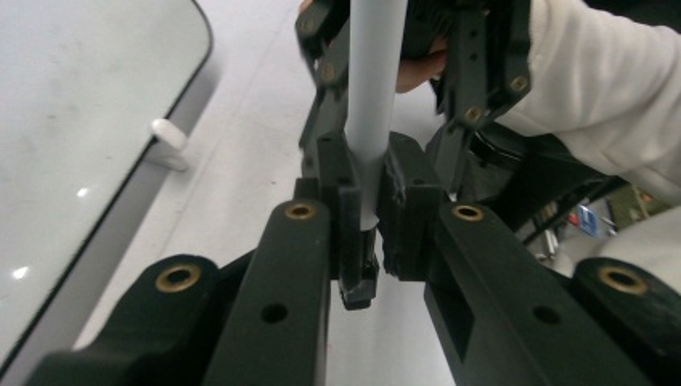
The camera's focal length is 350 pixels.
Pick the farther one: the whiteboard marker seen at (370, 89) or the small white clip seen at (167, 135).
The small white clip.
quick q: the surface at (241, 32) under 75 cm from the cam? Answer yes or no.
Yes.
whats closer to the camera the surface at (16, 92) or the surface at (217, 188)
The surface at (16, 92).
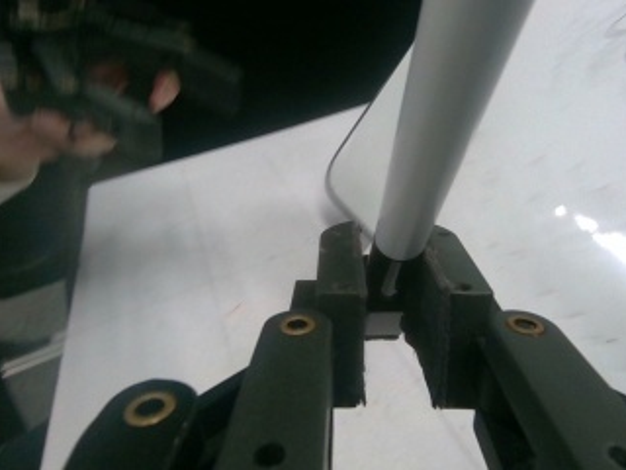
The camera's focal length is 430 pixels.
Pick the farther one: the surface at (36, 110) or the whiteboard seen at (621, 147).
The surface at (36, 110).
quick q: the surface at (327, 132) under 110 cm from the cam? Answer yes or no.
Yes.
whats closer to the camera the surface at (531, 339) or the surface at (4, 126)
The surface at (531, 339).
